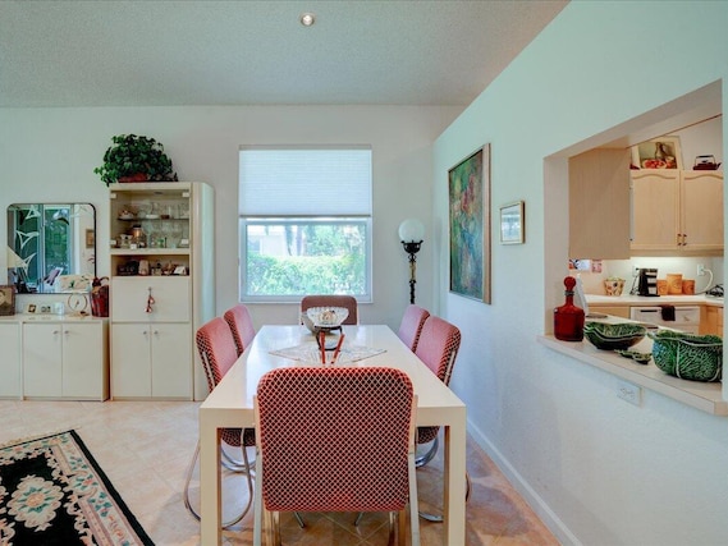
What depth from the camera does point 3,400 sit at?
3.45 meters

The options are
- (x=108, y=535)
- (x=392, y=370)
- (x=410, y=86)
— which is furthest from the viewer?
(x=410, y=86)

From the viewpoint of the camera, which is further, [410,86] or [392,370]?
[410,86]

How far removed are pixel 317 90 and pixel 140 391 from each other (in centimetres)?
315

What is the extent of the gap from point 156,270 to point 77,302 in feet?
2.65

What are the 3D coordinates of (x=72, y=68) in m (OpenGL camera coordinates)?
(-2.34, 1.64, -3.10)

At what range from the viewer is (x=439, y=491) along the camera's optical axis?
216cm

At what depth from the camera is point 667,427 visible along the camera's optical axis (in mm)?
1247

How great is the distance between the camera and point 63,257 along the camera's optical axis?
383 cm

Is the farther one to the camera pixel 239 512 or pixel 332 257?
pixel 332 257

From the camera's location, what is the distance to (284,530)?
6.11 ft

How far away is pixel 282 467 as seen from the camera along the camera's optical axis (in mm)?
1280

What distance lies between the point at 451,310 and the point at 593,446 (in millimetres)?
1921

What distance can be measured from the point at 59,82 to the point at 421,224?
338 cm

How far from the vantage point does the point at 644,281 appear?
3.53 metres

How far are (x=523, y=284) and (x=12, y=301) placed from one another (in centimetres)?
455

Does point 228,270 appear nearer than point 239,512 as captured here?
No

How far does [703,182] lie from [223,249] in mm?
4421

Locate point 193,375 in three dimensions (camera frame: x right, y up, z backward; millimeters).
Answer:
(-1535, -921, -3502)

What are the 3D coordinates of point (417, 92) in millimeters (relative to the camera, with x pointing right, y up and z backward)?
(488, 1646, -3576)

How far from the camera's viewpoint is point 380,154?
3.89 metres

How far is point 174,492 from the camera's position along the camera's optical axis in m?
2.14

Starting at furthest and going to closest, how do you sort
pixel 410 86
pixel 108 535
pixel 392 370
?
1. pixel 410 86
2. pixel 108 535
3. pixel 392 370
